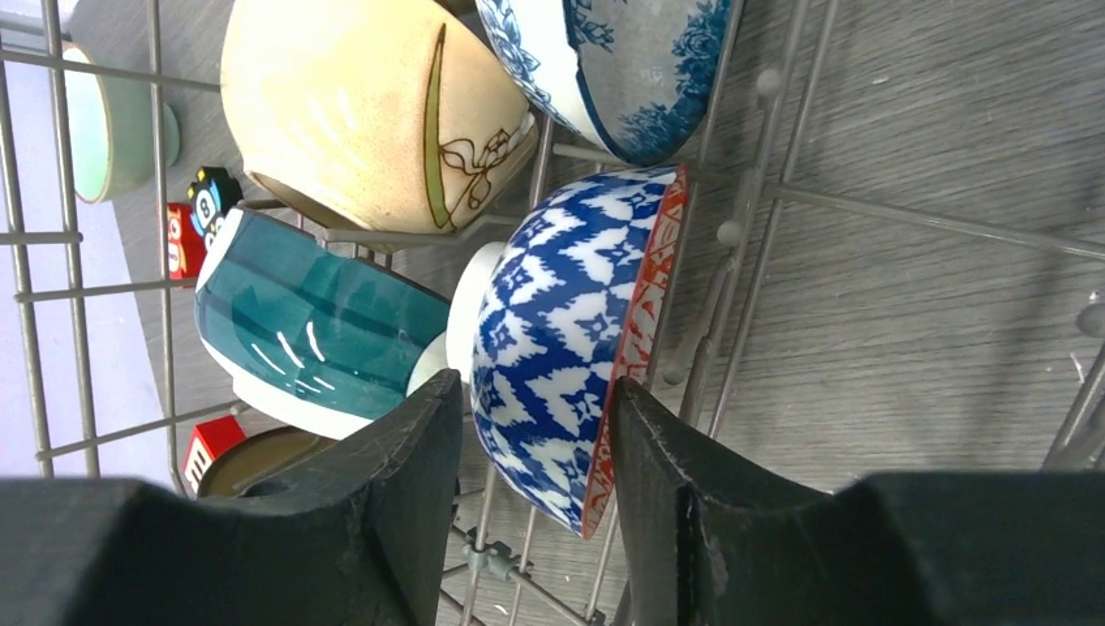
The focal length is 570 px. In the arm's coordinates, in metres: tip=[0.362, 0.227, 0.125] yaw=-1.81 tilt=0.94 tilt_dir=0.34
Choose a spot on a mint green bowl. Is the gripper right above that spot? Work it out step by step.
Mint green bowl: at (108, 101)
Spot straight below the gripper: (534, 388)
Offset right in the image ~ -0.420 m
Offset up in the image ~ 0.141 m
Image right, in the arm's axes = (cos(yaw), sin(yaw)) = (cos(-1.81), sin(-1.81)) = (-0.237, -0.972)
Image up, in the arm's axes = (-sin(yaw), cos(yaw)) = (0.972, -0.237)
Move = offset right * image right + offset up * image up = -0.420 * (-0.237, -0.972) + 0.141 * (0.972, -0.237) = (0.237, 0.375) m
New position = tip + move = (0.362, 0.227) + (0.237, 0.375) = (0.599, 0.602) m
Distance to move = sqrt(0.237**2 + 0.375**2) = 0.444 m
Lined up (within 0.02 m)? 0.444 >= 0.02, so no
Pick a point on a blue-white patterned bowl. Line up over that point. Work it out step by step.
Blue-white patterned bowl: at (607, 59)
Spot straight below the gripper: (534, 388)
Offset right in the image ~ -0.011 m (measured in the arm's xy plane; from this camera angle, the point appears right of the landing spot)
Offset up in the image ~ 0.098 m
Image right, in the arm's axes = (cos(yaw), sin(yaw)) = (cos(-1.81), sin(-1.81)) = (-0.237, -0.972)
Image up, in the arm's axes = (-sin(yaw), cos(yaw)) = (0.972, -0.237)
Move = offset right * image right + offset up * image up = -0.011 * (-0.237, -0.972) + 0.098 * (0.972, -0.237) = (0.098, -0.013) m
New position = tip + move = (0.362, 0.227) + (0.098, -0.013) = (0.460, 0.214) m
Distance to move = sqrt(0.098**2 + (-0.013)**2) = 0.099 m
Already lined up (within 0.02 m)? 0.099 >= 0.02, so no
